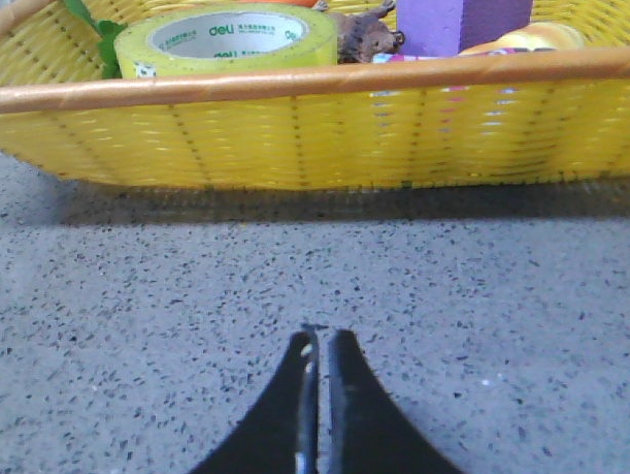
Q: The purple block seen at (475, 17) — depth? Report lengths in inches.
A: Approximately 11.8 in
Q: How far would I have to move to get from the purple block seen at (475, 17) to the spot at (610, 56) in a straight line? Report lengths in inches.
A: Approximately 6.3 in
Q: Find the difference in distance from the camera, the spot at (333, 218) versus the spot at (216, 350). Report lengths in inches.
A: Approximately 2.1 in
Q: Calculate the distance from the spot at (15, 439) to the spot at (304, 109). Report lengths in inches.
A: Approximately 5.4 in
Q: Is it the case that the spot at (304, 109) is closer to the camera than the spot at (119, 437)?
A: No
